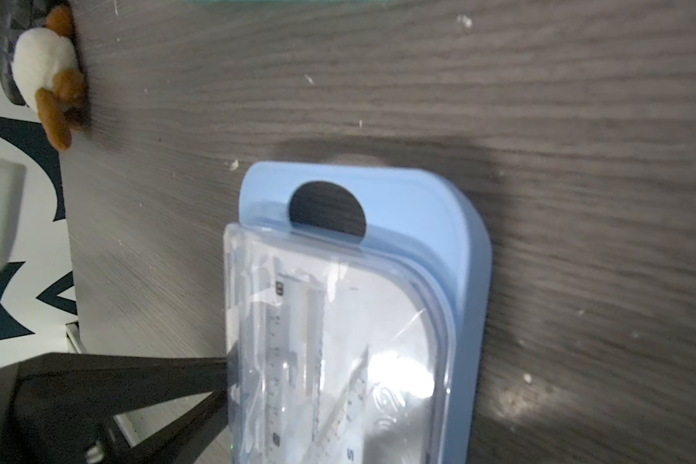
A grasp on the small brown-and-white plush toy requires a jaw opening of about 5 centimetres.
